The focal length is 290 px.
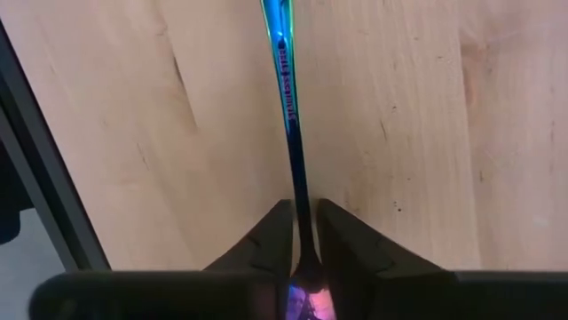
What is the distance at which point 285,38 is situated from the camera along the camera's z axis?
77 millimetres

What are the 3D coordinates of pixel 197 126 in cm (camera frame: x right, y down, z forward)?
(-2.5, -1.0, 8.5)

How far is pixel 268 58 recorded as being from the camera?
8.0cm

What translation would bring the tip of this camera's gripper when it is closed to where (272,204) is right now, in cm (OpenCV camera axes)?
(-1.3, -0.5, -1.9)

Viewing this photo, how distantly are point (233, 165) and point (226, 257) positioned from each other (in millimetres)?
31

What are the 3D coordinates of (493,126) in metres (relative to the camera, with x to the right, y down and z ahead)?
(0.061, -0.010, 0.082)

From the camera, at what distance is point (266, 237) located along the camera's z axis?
0.073 metres

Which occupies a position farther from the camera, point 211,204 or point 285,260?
point 211,204

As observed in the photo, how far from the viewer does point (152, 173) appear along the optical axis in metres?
0.088

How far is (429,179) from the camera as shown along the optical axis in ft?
0.285

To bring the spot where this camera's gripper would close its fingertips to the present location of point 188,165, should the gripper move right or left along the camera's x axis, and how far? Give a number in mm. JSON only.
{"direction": "left", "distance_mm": 39}

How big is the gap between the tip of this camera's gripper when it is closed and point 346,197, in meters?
0.025

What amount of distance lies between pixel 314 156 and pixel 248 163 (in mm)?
20

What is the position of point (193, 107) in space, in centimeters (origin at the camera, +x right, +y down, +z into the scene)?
(-2.5, -1.6, 8.3)

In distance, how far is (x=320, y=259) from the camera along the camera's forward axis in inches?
3.77

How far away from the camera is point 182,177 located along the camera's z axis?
89 millimetres

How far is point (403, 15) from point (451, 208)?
59 mm

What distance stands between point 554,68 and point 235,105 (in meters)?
0.088

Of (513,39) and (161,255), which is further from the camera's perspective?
(161,255)

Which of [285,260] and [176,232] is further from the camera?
[176,232]

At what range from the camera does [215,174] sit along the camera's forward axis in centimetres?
8.8

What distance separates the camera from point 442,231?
0.301 ft

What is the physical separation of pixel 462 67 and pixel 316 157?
47 millimetres

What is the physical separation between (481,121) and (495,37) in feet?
0.073
